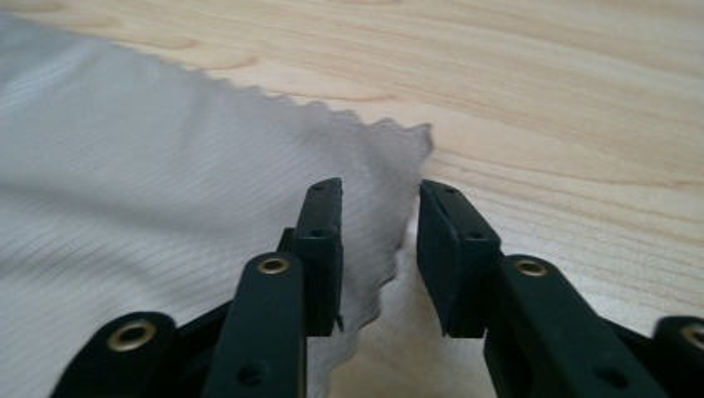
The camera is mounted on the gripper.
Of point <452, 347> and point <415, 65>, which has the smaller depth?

point <452, 347>

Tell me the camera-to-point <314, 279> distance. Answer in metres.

0.073

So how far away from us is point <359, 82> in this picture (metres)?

0.152

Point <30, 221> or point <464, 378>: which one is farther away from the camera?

point <30, 221>

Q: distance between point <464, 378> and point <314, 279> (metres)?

0.056

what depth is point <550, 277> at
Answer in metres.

0.065

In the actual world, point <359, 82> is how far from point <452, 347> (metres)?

0.108

